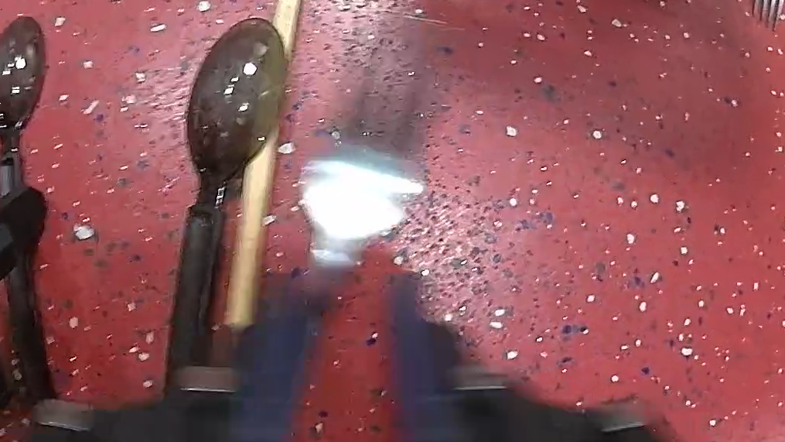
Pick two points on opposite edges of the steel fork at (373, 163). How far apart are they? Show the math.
Real size ≈ 6.6 cm
Edge pixels: (312, 261), (423, 86)
Size in the image = √((423 − 312)² + (261 − 86)²) = 207 px
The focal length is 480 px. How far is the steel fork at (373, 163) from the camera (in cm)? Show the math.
Distance from the camera = focal length × real size / size in the image = 480 × 6.6 / 207 = 15.3 cm
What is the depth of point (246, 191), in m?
0.14
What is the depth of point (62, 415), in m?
0.07
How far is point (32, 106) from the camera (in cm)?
14.8
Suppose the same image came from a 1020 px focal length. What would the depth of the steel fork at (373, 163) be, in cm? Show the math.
Distance from the camera = focal length × real size / size in the image = 1020 × 6.6 / 207 = 32.5 cm
